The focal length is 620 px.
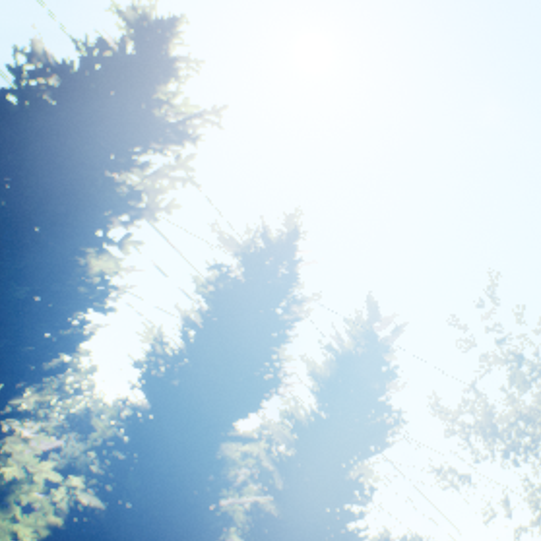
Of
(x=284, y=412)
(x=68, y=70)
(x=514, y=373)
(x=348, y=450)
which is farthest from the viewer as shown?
(x=514, y=373)

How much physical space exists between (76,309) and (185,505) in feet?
15.3

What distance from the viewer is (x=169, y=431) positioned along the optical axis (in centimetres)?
1257

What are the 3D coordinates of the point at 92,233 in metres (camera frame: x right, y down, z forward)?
(-2.63, -0.55, 10.43)

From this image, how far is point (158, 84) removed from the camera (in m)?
11.0

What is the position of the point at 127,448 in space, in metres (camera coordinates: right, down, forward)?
(-2.64, 3.50, 12.76)

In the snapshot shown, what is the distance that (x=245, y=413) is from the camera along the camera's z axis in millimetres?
13926

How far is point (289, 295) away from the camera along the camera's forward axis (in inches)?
623

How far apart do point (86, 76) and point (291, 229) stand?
636 centimetres

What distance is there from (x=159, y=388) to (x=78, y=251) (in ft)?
15.4

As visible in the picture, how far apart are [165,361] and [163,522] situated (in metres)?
3.21

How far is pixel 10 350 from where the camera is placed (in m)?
9.93

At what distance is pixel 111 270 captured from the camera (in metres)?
10.7

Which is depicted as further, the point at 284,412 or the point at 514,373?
the point at 514,373

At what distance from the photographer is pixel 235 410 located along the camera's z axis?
13.8 meters

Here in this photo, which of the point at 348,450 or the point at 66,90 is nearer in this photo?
the point at 66,90

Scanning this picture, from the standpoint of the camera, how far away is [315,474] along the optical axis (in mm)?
18046

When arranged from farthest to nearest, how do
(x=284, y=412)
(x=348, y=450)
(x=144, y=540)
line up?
(x=284, y=412)
(x=348, y=450)
(x=144, y=540)

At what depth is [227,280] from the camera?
14.3 metres

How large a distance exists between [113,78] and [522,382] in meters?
27.8

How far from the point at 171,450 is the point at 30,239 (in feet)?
16.0

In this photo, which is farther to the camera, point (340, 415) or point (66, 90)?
point (340, 415)

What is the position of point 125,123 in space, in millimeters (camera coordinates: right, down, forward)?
(-2339, -2503, 11440)
